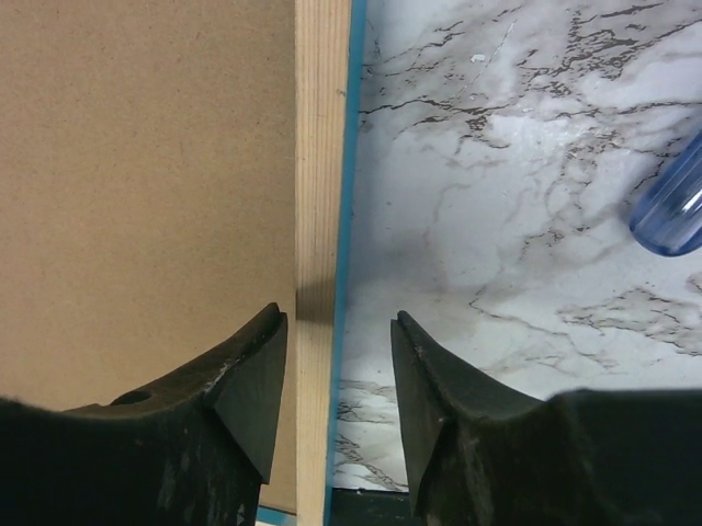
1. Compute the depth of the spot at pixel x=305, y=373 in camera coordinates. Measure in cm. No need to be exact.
About 17 centimeters.
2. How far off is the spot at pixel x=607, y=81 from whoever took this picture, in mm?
About 117 millimeters.
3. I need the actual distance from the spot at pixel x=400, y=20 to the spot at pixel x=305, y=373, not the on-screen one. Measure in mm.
About 126 millimeters.
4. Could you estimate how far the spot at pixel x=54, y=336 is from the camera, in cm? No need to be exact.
About 21 centimeters.
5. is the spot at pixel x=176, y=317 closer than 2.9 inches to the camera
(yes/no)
No.
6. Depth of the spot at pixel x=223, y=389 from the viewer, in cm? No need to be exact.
About 8 centimeters.
